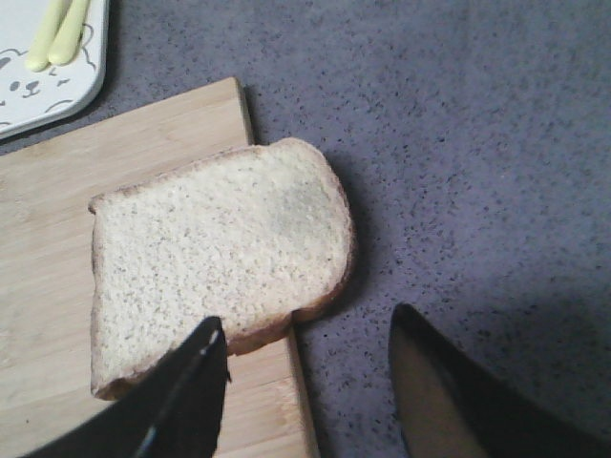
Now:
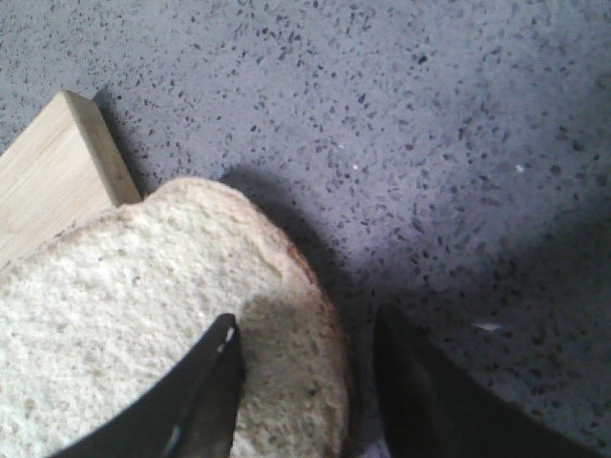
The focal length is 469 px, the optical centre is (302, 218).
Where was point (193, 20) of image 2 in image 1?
[323, 73]
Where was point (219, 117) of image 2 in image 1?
[320, 127]
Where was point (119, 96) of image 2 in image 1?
[260, 94]
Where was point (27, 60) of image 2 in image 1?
[200, 48]
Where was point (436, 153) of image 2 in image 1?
[433, 185]
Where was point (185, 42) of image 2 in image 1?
[314, 82]
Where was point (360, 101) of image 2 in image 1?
[403, 148]
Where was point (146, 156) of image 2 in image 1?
[267, 131]
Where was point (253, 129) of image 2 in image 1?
[339, 140]
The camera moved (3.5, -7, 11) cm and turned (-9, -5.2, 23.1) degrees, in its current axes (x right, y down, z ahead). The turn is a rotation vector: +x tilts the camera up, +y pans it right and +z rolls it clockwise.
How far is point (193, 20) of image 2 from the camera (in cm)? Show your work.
In image 1: (323, 73)
Lens distortion: small
Corrected for the turn = (323, 73) rotated by (9, 5.2, -23.1) degrees = (289, -16)
Disparity in x = 289 − 193 = 96 px
Pixels from centre = 289 − 302 = -13 px
Depth = (focal length × move right − pixels from centre × move ahead) ÷ disparity = (469 × 3.5 − (-13) × 11) ÷ 96 = (1641.5 − (-143)) ÷ 96 = 1784.5 ÷ 96 = 18.6 cm
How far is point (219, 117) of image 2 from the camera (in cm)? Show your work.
In image 1: (320, 127)
Lens distortion: small
Corrected for the turn = (320, 127) rotated by (9, 5.2, -23.1) degrees = (309, 40)
Disparity in x = 309 − 219 = 90 px
Pixels from centre = 309 − 302 = 7 px
Depth = (focal length × move right − pixels from centre × move ahead) ÷ disparity = (469 × 3.5 − 7 × 11) ÷ 90 = (1641.5 − 77) ÷ 90 = 1564.5 ÷ 90 = 17.4 cm
